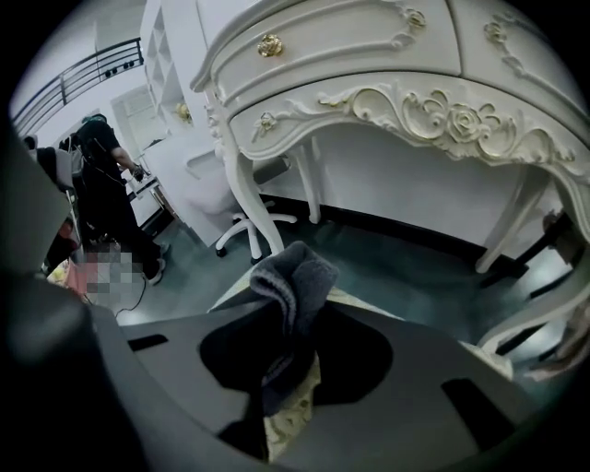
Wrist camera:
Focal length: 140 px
Prompt: Say the depth of point (x=407, y=316). Report lengths in m. No need to be exact. Number only.
Response: 0.41

Prompt: Say the depth of point (x=190, y=302). Report lengths in m. No need to be exact. Number only.
Response: 0.65

Prompt: Say the depth of point (x=354, y=292). Report lengths in m. No need to be exact. Number only.
Response: 0.55

Prompt: Say the depth of point (x=346, y=185). Report lengths in m. No need to be exact. Number only.
Response: 0.67

Prompt: Say the depth of point (x=188, y=300). Report lengths in m. No need to be exact. Number only.
Response: 0.66

Prompt: Say the depth of point (x=276, y=121). Report lengths in m. No need to be exact. Number only.
Response: 0.18

Prompt: What's the depth of point (x=193, y=182) in this frame (m)? No need to be exact. Number only.
Response: 0.72

